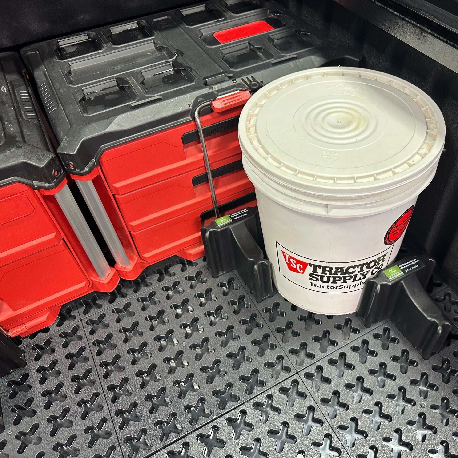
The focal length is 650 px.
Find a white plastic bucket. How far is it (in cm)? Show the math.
Position in the image: (337, 177)
Endpoints: (312, 310), (357, 68)
Size in the image = sqrt((357 - 312)**2 + (310 - 68)**2) = 246 px
Real size ~ 39.2 cm
Distance from the camera = focal length * real size / size in the image = 650 * 39.2 / 246 = 103.6 cm
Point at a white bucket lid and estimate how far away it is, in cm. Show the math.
Position in the image: (341, 133)
Endpoints: (238, 131), (443, 134)
Size in the image = sqrt((443 - 238)**2 + (134 - 131)**2) = 205 px
Real size ~ 32.3 cm
Distance from the camera = focal length * real size / size in the image = 650 * 32.3 / 205 = 102.4 cm
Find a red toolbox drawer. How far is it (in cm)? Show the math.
Position in the image: (186, 230)
Endpoints: (140, 254), (254, 193)
Size in the image = sqrt((254 - 140)**2 + (254 - 193)**2) = 129 px
Real size ~ 25.8 cm
Distance from the camera = focal length * real size / size in the image = 650 * 25.8 / 129 = 130.0 cm
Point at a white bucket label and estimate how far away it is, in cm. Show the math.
Position in the image: (330, 271)
Endpoints: (279, 270), (385, 266)
Size in the image = sqrt((385 - 279)**2 + (270 - 266)**2) = 106 px
Real size ~ 18.1 cm
Distance from the camera = focal length * real size / size in the image = 650 * 18.1 / 106 = 111.0 cm
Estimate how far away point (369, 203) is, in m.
0.960
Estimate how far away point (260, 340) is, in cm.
120.8
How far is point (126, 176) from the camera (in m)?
1.136
